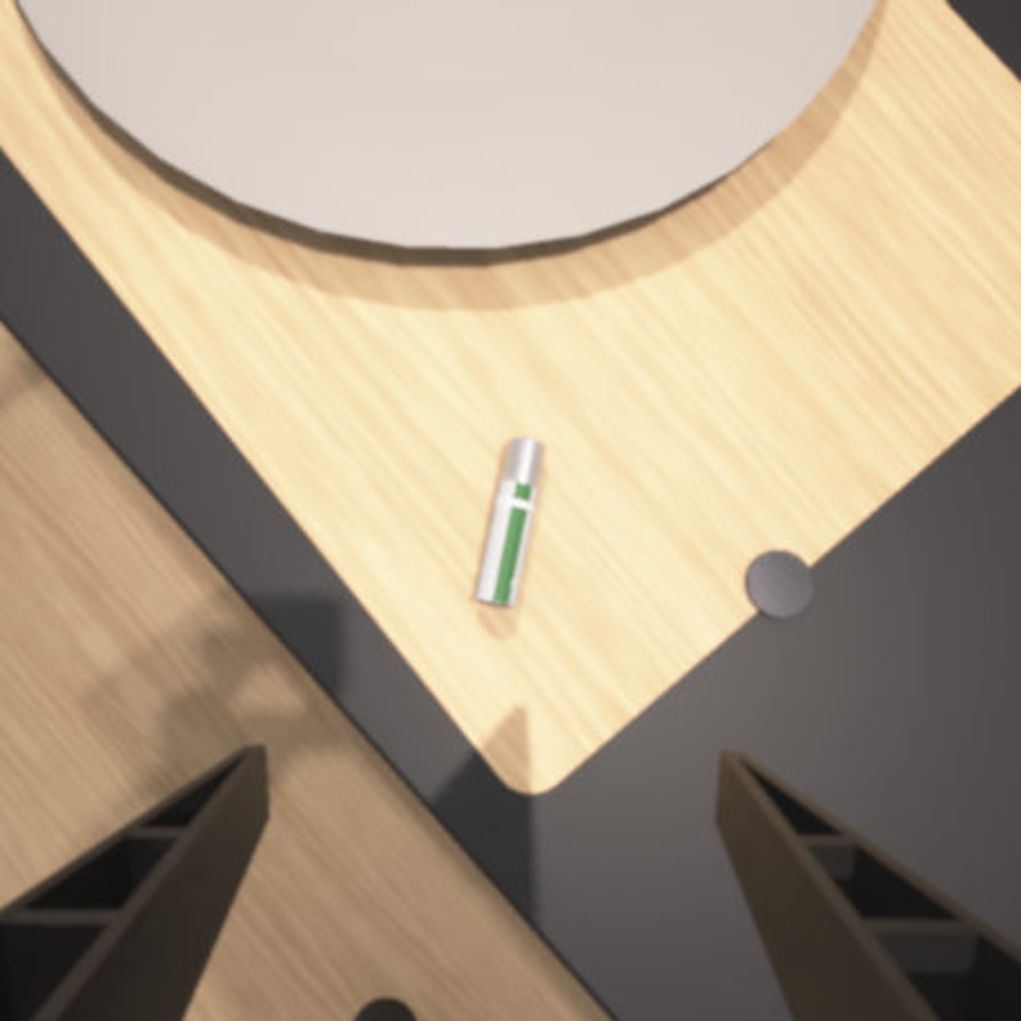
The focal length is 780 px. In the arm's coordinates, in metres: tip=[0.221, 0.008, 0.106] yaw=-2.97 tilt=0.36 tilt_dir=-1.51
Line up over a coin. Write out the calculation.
Coin: at (779, 582)
Spot straight below the gripper: (478, 717)
Offset right in the image ≈ 0.080 m
Offset up in the image ≈ 0.037 m
Image right, in the arm's axes = (cos(yaw), sin(yaw)) = (cos(-2.97), sin(-2.97)) = (-0.985, -0.171)
Image up, in the arm's axes = (-sin(yaw), cos(yaw)) = (0.171, -0.985)
Move = offset right · image right + offset up · image up = 0.080 · (-0.985, -0.171) + 0.037 · (0.171, -0.985) = (-0.072, -0.050) m
Target = tip + move = (0.221, 0.008) + (-0.072, -0.050) = (0.149, -0.042) m
Distance to move = √((-0.072)² + (-0.050)²) = 0.088 m
Lined up to begin with (within 0.02 m)? 0.088 ≥ 0.02, so no
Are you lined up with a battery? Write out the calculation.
Battery: at (511, 522)
Spot straight below the gripper: (478, 717)
Offset right in the image ≈ 0.008 m
Offset up in the image ≈ 0.050 m
Image right, in the arm's axes = (cos(yaw), sin(yaw)) = (cos(-2.97), sin(-2.97)) = (-0.985, -0.171)
Image up, in the arm's axes = (-sin(yaw), cos(yaw)) = (0.171, -0.985)
Move = offset right · image right + offset up · image up = 0.008 · (-0.985, -0.171) + 0.050 · (0.171, -0.985) = (0.001, -0.051) m
Target = tip + move = (0.221, 0.008) + (0.001, -0.051) = (0.222, -0.043) m
Distance to move = √(0.001² + (-0.051)²) = 0.051 m
Lined up (within 0.02 m)? 0.051 ≥ 0.02, so no
